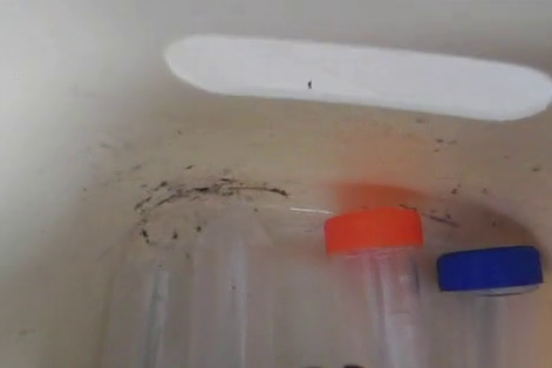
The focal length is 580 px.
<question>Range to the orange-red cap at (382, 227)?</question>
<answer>19.3 centimeters</answer>
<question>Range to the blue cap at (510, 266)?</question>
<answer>19.7 centimeters</answer>
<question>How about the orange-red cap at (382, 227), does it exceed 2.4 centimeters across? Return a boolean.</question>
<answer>false</answer>
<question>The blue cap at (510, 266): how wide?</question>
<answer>1.4 centimeters</answer>
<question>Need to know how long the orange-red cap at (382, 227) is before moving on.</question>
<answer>3.3 centimeters</answer>
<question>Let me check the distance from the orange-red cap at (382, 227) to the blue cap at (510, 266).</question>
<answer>4.6 centimeters</answer>
